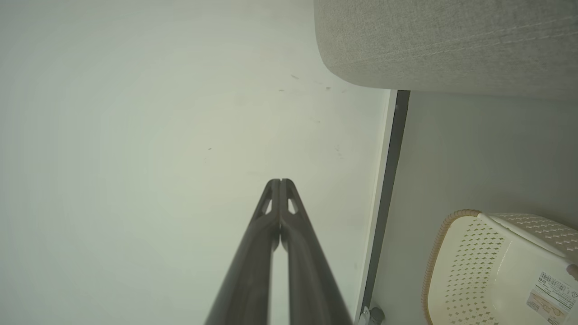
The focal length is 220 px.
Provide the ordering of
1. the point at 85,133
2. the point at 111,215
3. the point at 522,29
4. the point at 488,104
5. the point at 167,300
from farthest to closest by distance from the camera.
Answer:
the point at 167,300 > the point at 111,215 > the point at 85,133 > the point at 488,104 > the point at 522,29

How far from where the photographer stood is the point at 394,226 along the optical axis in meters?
0.76

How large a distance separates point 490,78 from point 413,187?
21.39 inches

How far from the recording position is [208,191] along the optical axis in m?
0.67

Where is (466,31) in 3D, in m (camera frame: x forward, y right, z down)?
(0.138, 0.119, -0.099)

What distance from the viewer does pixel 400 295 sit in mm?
751

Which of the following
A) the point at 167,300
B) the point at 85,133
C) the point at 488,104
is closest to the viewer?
the point at 488,104

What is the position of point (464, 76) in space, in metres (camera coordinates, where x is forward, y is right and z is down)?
(0.179, 0.150, -0.088)

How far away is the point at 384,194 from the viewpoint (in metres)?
0.75

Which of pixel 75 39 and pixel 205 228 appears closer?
pixel 75 39

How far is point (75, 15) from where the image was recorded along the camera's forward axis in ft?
1.47

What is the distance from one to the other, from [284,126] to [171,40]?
0.34 metres

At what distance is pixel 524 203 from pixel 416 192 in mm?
274

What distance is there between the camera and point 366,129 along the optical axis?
0.65m

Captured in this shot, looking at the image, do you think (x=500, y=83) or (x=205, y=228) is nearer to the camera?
(x=500, y=83)

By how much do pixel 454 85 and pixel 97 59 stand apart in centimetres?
70.4

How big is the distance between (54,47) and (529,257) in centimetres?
107.8

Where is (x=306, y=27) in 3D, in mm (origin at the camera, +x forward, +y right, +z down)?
(525, 44, -372)

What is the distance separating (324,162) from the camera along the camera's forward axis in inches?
26.71

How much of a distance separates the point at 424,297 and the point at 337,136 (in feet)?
1.49

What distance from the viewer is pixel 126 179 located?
618 millimetres

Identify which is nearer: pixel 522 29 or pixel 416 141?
pixel 522 29

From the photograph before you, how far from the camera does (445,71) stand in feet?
0.62
